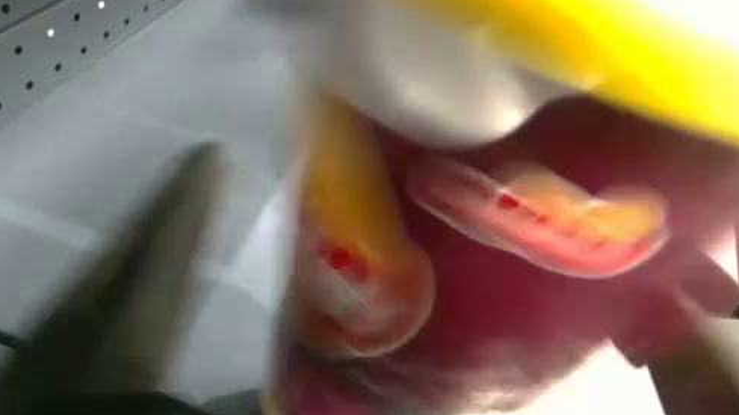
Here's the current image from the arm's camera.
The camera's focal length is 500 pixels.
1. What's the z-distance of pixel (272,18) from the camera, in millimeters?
405 millimeters
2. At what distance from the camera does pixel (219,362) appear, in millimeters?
197 millimeters
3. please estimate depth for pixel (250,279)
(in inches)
8.9 inches
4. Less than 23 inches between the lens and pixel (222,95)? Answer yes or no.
yes
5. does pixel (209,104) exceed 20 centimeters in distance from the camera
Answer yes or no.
yes
